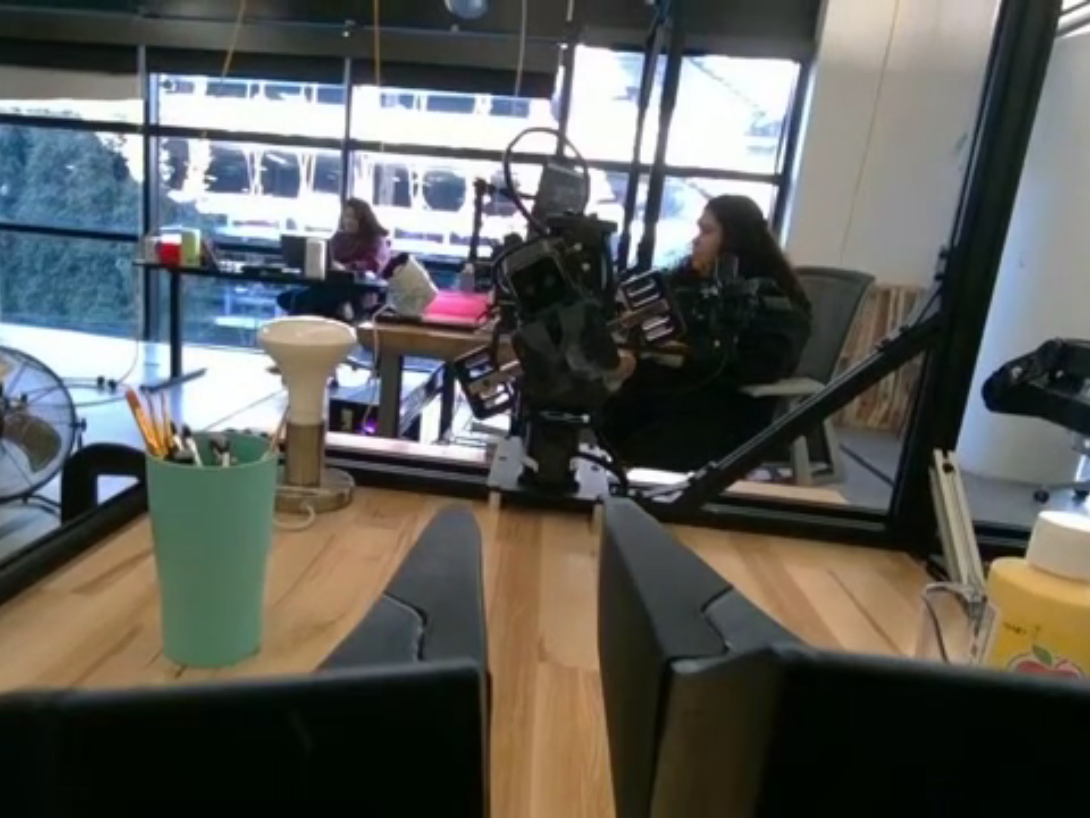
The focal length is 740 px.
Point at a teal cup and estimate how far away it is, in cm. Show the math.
Position in the image: (210, 501)
Endpoints: (155, 551), (266, 551)
Apparent span = 266 - 155 = 111 px
Actual span ~ 6.4 cm
Distance from the camera = focal length * actual span / apparent span = 740 * 6.4 / 111 = 42.7 cm
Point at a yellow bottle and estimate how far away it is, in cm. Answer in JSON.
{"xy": [1052, 625], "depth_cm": 31.0}
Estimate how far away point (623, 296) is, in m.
0.590
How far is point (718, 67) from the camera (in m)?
3.845
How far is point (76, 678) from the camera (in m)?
0.428
